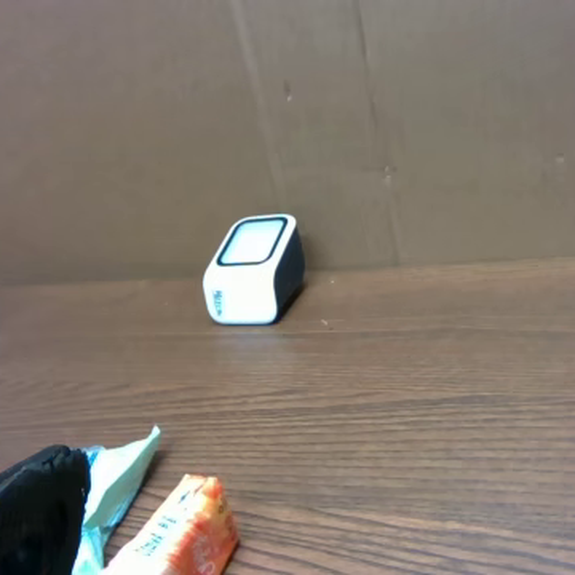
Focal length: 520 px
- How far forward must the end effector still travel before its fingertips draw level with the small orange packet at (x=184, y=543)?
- 114 mm
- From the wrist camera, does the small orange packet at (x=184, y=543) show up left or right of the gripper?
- left
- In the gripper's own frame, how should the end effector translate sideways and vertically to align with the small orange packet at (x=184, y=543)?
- 89 mm left, 161 mm down
